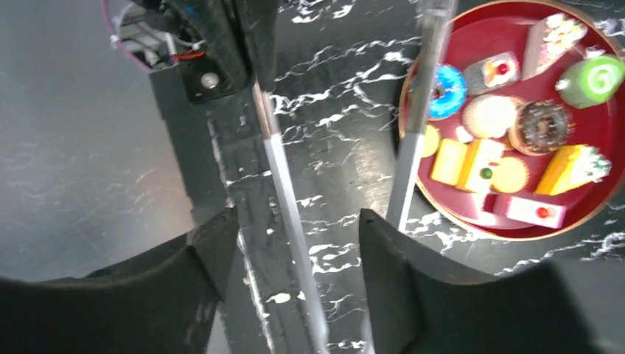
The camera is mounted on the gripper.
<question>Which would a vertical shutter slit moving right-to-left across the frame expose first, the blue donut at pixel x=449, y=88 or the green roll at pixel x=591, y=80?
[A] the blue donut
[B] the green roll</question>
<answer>B</answer>
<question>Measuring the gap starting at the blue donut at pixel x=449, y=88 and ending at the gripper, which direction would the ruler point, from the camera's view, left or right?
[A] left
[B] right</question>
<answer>A</answer>
